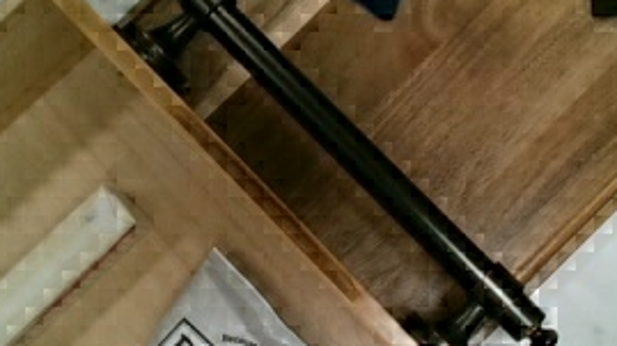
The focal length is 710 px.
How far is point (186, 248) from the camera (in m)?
0.428
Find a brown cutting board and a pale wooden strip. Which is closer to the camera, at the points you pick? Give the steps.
Brown cutting board: pixel (560, 95), depth ≈ 44.5 cm
Pale wooden strip: pixel (42, 271), depth ≈ 39.8 cm
Depths: 39.8 < 44.5
Answer: pale wooden strip
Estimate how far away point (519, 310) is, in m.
0.357
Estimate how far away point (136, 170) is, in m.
0.436
